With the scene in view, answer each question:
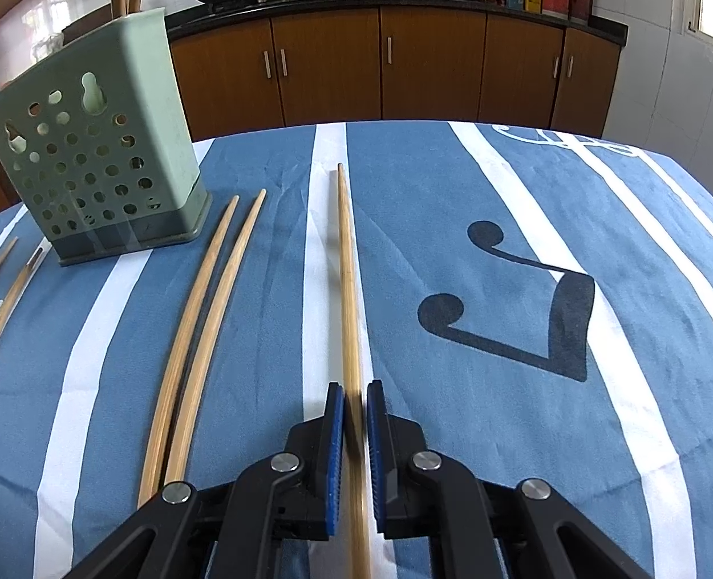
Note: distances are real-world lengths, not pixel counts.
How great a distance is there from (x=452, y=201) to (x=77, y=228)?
258 mm

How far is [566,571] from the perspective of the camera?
3.9 centimetres

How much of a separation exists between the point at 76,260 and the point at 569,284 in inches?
12.87

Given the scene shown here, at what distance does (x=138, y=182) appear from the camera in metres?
0.17

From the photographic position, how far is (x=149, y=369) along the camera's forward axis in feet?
0.47

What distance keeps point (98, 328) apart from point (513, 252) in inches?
9.52

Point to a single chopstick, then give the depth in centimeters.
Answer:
(347,277), 17.2 centimeters

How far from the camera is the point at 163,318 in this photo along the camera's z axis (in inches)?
6.42

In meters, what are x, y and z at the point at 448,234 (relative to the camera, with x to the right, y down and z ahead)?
(0.053, -0.032, 0.200)

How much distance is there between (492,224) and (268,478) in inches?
7.55

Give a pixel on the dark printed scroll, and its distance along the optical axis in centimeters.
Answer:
(572, 323), 15.2 centimeters

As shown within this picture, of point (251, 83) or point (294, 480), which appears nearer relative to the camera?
point (294, 480)

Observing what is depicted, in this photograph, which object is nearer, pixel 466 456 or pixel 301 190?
pixel 466 456

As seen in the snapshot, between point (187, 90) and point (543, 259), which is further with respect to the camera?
point (187, 90)

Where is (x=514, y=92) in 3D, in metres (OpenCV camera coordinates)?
(0.671, -0.854, 1.229)

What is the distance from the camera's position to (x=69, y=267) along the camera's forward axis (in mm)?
200

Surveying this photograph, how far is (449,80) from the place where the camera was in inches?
46.90

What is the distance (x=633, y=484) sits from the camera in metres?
0.09

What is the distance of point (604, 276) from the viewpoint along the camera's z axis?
0.17 m
